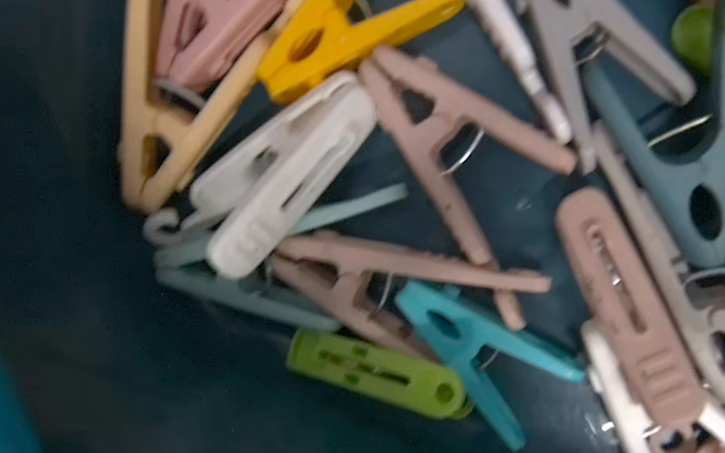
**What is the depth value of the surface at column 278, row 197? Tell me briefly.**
It's roughly 5.5 inches from the lens.

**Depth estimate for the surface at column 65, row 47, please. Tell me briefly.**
Around 5.4 inches.

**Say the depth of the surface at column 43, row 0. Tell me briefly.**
Around 5.1 inches.

